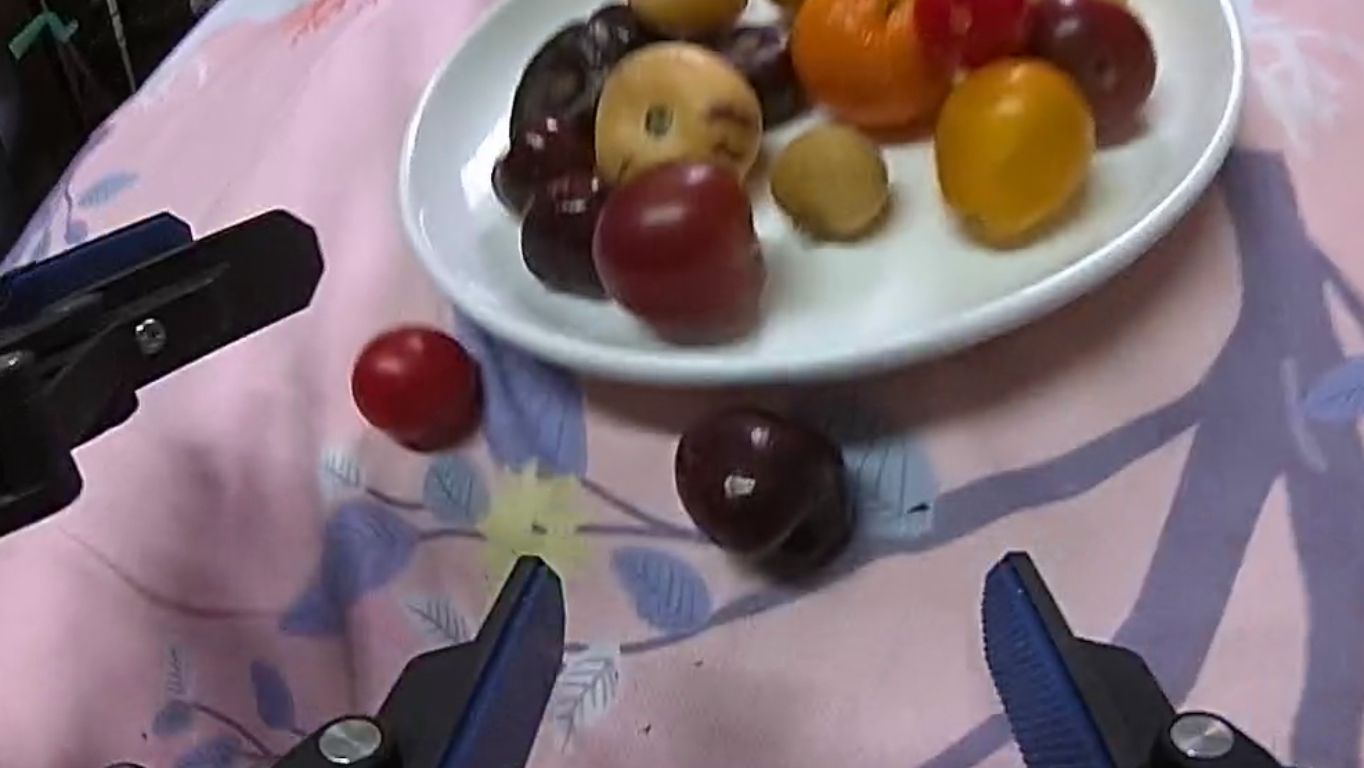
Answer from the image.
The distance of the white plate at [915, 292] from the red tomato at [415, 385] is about 12.5 centimetres.
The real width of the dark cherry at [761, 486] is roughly 3.9 centimetres.
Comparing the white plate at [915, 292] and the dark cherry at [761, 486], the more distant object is the white plate.
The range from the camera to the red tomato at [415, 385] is 19.9 centimetres.
